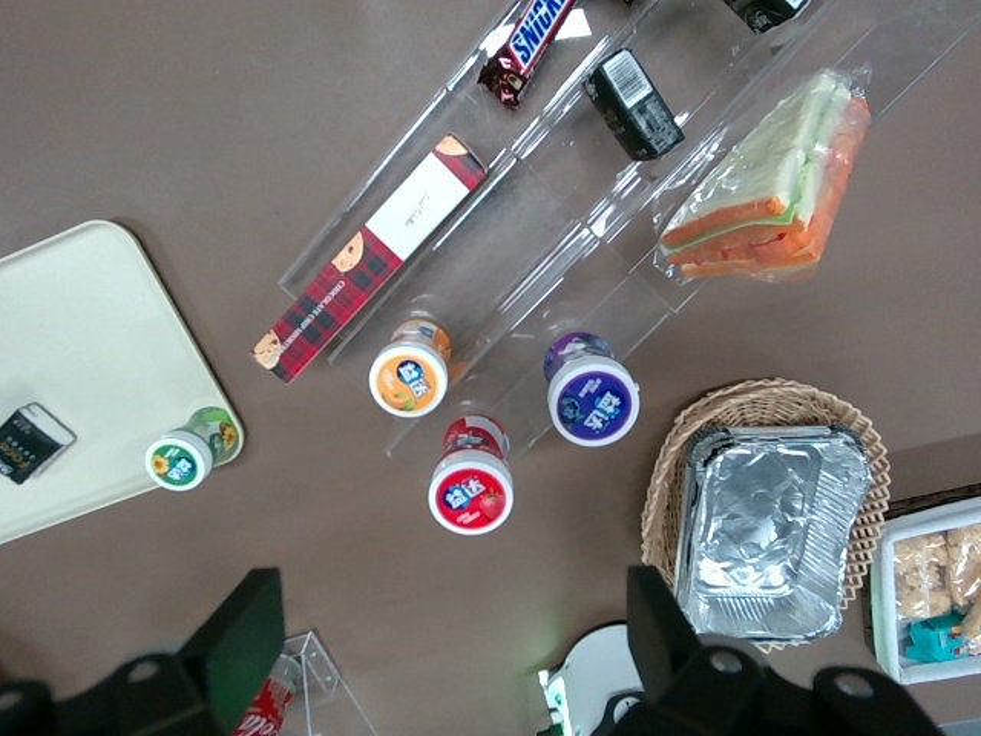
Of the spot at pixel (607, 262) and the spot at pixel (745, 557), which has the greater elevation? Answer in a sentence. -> Of the spot at pixel (607, 262) and the spot at pixel (745, 557), the spot at pixel (607, 262) is higher.
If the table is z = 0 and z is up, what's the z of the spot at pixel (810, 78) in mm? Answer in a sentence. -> Relative to the table, the height of the spot at pixel (810, 78) is 148 mm.
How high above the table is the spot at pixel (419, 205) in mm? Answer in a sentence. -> The spot at pixel (419, 205) is 112 mm above the table.
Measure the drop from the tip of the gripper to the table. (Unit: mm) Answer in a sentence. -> The fingertips are 433 mm off the table.
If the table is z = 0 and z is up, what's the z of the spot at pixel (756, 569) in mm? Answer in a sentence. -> Relative to the table, the height of the spot at pixel (756, 569) is 54 mm.
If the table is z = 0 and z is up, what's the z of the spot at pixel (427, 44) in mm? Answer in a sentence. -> The spot at pixel (427, 44) is 0 mm above the table.
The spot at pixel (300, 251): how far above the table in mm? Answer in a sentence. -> Measured up from the table, the spot at pixel (300, 251) is at 0 mm.
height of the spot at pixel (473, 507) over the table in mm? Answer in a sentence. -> Measured up from the table, the spot at pixel (473, 507) is at 233 mm.
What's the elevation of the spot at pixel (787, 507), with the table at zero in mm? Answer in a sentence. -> The spot at pixel (787, 507) is 53 mm above the table.
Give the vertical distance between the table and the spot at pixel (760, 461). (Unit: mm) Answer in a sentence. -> Measured up from the table, the spot at pixel (760, 461) is at 52 mm.
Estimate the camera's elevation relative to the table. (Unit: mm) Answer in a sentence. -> The lens's height over the table is 562 mm.
